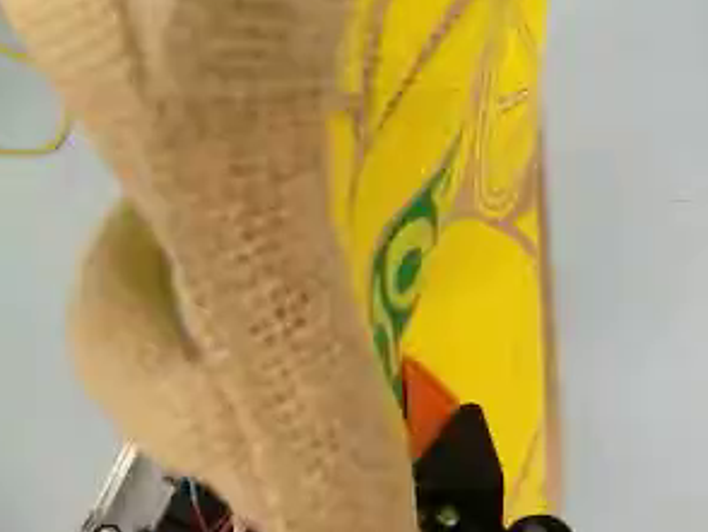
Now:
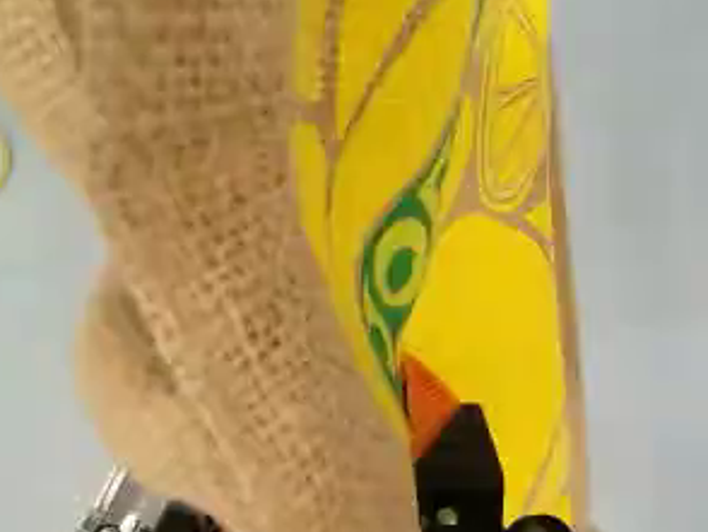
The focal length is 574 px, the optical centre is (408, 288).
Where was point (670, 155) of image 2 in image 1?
out of view
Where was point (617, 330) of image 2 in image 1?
out of view
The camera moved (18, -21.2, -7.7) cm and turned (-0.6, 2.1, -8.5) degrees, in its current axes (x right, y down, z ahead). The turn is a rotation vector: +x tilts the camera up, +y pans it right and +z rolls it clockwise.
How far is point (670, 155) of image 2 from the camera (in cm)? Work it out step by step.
In image 1: out of view, so can't triangulate
Depth by eye ≈ 108.6 cm
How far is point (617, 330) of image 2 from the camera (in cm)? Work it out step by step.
In image 1: out of view, so can't triangulate
Depth by eye ≈ 118.8 cm
